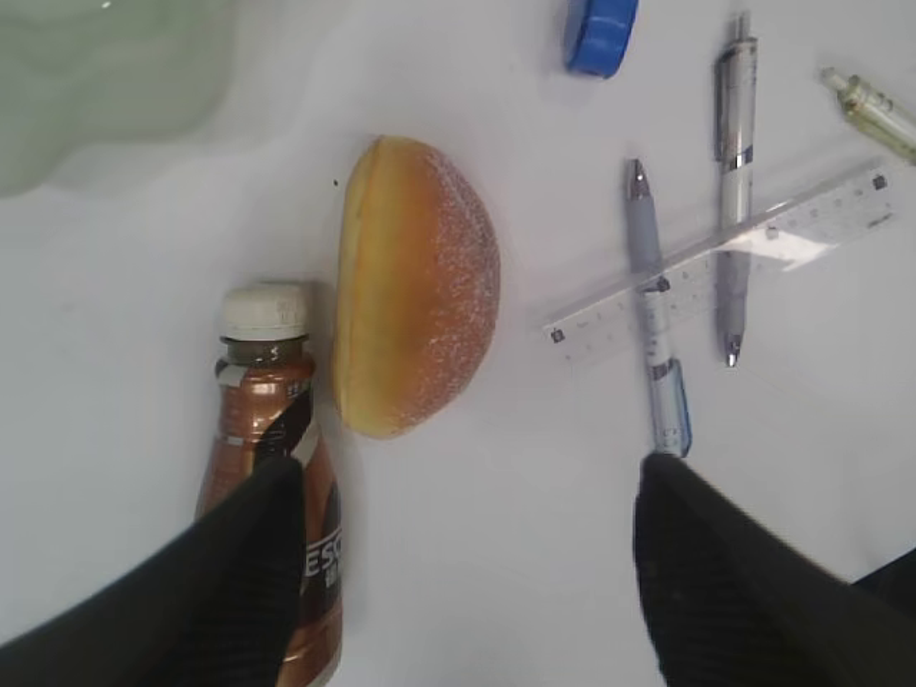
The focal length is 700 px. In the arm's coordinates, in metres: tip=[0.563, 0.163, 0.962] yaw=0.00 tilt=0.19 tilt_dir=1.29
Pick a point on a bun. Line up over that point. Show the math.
Bun: at (417, 286)
Going straight down, the gripper lands at: (448, 342)
Gap right in the image ≈ -0.011 m
Gap up in the image ≈ 0.020 m
Image right, in the arm's axes = (cos(yaw), sin(yaw)) = (cos(0.00), sin(0.00)) = (1.000, 0.000)
Image up, in the arm's axes = (-sin(yaw), cos(yaw)) = (0.000, 1.000)
Move = gap right × image right + gap up × image up = -0.011 × (1.000, 0.000) + 0.020 × (0.000, 1.000) = (-0.011, 0.020) m
Goal = tip + move = (0.563, 0.163) + (-0.011, 0.020) = (0.552, 0.183) m
Length of the move = √((-0.011)² + 0.020²) = 0.023 m
Lined up before moving (within 0.02 m)? 0.023 ≥ 0.02, so no
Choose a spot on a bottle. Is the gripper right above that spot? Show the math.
Bottle: at (274, 415)
Going straight down, the gripper lands at: (448, 342)
Gap right in the image ≈ -0.064 m
Gap up in the image ≈ -0.030 m
Image right, in the arm's axes = (cos(yaw), sin(yaw)) = (cos(0.00), sin(0.00)) = (1.000, 0.000)
Image up, in the arm's axes = (-sin(yaw), cos(yaw)) = (0.000, 1.000)
Move = gap right × image right + gap up × image up = -0.064 × (1.000, 0.000) + (-0.030) × (0.000, 1.000) = (-0.064, -0.030) m
Goal = tip + move = (0.563, 0.163) + (-0.064, -0.030) = (0.499, 0.133) m
Length of the move = √((-0.064)² + (-0.030)²) = 0.071 m
Lined up (within 0.02 m)? 0.071 ≥ 0.02, so no
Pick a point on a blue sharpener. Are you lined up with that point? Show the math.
Blue sharpener: at (601, 32)
Going straight down, the gripper lands at: (448, 342)
Gap right in the image ≈ 0.057 m
Gap up in the image ≈ 0.111 m
Image right, in the arm's axes = (cos(yaw), sin(yaw)) = (cos(0.00), sin(0.00)) = (1.000, 0.000)
Image up, in the arm's axes = (-sin(yaw), cos(yaw)) = (0.000, 1.000)
Move = gap right × image right + gap up × image up = 0.057 × (1.000, 0.000) + 0.111 × (0.000, 1.000) = (0.057, 0.111) m
Goal = tip + move = (0.563, 0.163) + (0.057, 0.111) = (0.620, 0.274) m
Length of the move = √(0.057² + 0.111²) = 0.125 m
Lined up (within 0.02 m)? 0.125 ≥ 0.02, so no
